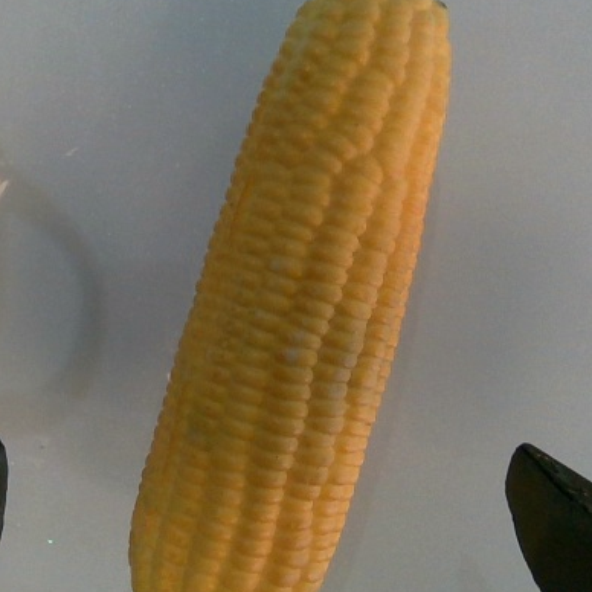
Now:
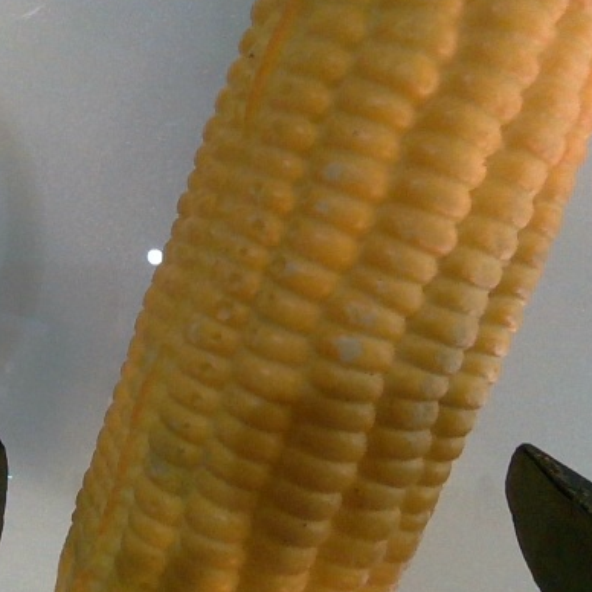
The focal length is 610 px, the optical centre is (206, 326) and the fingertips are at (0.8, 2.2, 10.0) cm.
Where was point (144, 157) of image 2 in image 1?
[172, 257]
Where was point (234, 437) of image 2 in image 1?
[234, 411]
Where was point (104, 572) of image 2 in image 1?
[164, 509]
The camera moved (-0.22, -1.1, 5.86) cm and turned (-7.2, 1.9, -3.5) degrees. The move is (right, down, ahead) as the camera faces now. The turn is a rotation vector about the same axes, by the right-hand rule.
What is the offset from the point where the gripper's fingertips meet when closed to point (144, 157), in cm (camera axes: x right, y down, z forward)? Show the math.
Match in image 1: (172, 257)
Lens distortion: small
Without the rotation = (172, 257) rotated by (7.2, -1.9, 3.5) degrees = (157, 175)
Shift in y = 175 - 157 = 18 px
Pixels from centre = 175 - 326 = -151 px
Depth = (focal length * move down - pixels from centre * move ahead) / shift = (610 * (-1.1) - (-151) * 5.86) / 18 = (-671 - (-884.86)) / 18 = 213.86 / 18 = 11.9 cm
Right of the camera = (x - centre x) * depth / focal length = (144 - 206) * 11.9 / 610 = -1.2 cm
Down from the camera = (y - centre y) * depth / focal length = (157 - 326) * 11.9 / 610 = -3.3 cm
From the fingertips = (right, down, depth) - fingertips = (-1.2, -3.3, 11.9) - (0.8, 2.2, 10.0) = (-2.0, -5.5, 1.9) cm
Would the fingertips close on that exact spot? no
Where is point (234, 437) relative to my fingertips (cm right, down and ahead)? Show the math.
Match in image 1: (234, 411)
Lens distortion: small
Without the rotation = (234, 411) rotated by (7.2, -1.9, 3.5) degrees = (211, 335)
Shift in y = 335 - 437 = -102 px
Pixels from centre = 335 - 326 = 9 px
Depth = (focal length * move down - pixels from centre * move ahead) / shift = (610 * (-1.1) - 9 * 5.86) / (-102) = (-671 - 52.74) / (-102) = -723.74 / (-102) = 7.1 cm
Right of the camera = (x - centre x) * depth / focal length = (234 - 206) * 7.1 / 610 = 0.3 cm
Down from the camera = (y - centre y) * depth / focal length = (437 - 326) * 7.1 / 610 = 1.3 cm
From the fingertips = (right, down, depth) - fingertips = (0.3, 1.3, 7.1) - (0.8, 2.2, 10.0) = (-0.5, -0.9, -2.9) cm
Would the fingertips close on that exact spot? no
